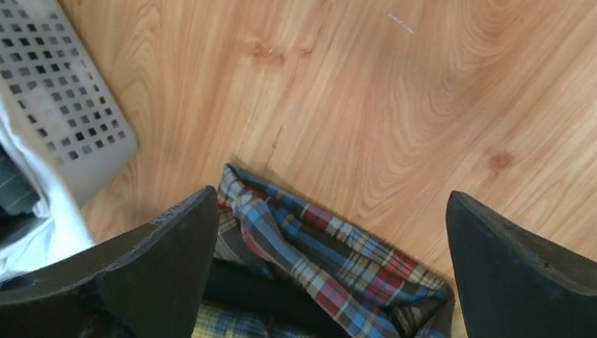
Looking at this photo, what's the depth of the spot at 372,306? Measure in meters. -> about 0.315m
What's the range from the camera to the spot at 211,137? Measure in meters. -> about 0.361m
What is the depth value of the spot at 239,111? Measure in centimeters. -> about 33.8cm
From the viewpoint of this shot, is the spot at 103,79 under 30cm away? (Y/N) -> N
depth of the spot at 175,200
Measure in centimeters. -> about 41.0cm
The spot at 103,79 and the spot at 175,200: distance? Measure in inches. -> about 4.7in
